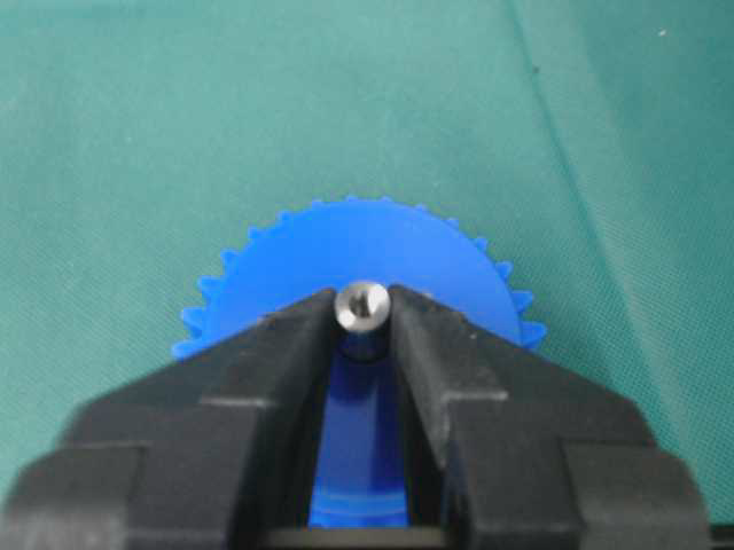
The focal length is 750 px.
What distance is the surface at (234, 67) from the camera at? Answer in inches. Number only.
9.2

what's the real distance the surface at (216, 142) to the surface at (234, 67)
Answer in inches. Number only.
1.2

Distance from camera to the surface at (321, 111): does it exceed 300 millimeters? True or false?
False.

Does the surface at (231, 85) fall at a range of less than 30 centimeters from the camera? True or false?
True.

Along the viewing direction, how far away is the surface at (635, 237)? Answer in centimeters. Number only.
19.9

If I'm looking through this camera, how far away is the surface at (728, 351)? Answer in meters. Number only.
0.183

